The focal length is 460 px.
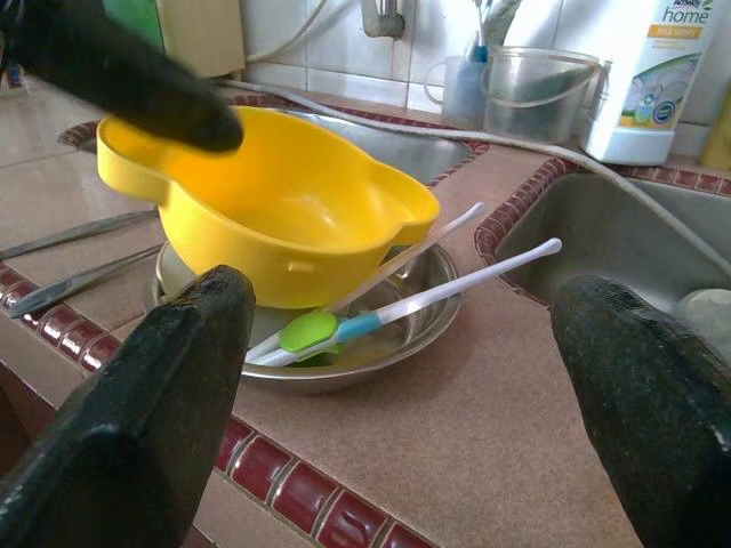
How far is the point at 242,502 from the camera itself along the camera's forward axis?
6.36 inches

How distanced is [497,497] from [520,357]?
0.07 metres

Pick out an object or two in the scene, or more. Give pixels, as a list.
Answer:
- metal dish (377,355)

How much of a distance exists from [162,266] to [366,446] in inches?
4.60

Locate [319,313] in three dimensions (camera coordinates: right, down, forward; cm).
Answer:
(-2.0, 2.1, 19.8)

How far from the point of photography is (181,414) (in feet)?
0.21

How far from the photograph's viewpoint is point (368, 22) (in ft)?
1.96

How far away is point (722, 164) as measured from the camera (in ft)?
1.59

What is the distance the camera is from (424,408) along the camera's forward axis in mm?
185

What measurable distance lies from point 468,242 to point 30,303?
25.8 centimetres

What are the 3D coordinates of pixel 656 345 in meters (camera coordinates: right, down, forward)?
(0.043, 0.012, 0.068)

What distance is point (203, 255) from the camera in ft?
0.56

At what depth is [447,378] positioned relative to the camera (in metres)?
0.20

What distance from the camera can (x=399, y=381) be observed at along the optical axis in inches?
7.75

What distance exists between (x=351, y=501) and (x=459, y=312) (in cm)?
11.9

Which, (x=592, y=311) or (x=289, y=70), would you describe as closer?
(x=592, y=311)

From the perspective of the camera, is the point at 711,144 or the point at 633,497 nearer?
the point at 633,497

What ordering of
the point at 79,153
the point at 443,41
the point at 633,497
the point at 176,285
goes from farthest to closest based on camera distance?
the point at 443,41 > the point at 79,153 > the point at 176,285 > the point at 633,497
